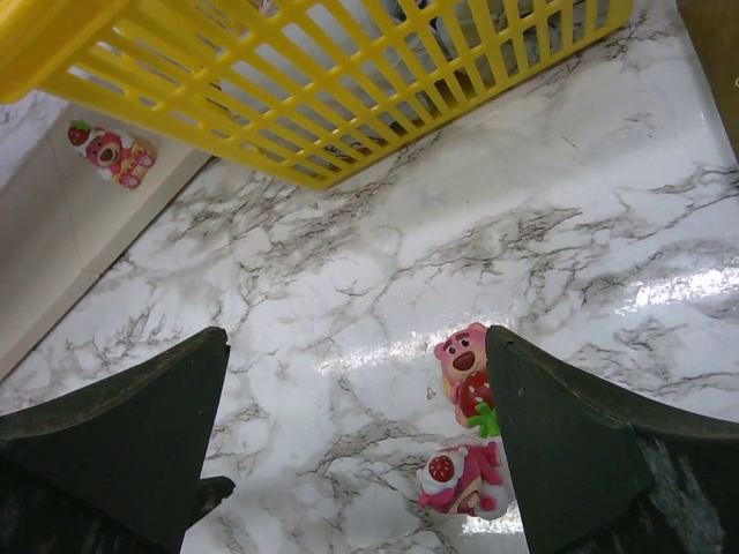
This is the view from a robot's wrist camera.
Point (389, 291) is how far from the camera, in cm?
34.0 cm
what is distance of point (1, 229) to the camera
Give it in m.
0.608 m
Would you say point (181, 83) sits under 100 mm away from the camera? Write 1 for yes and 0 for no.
0
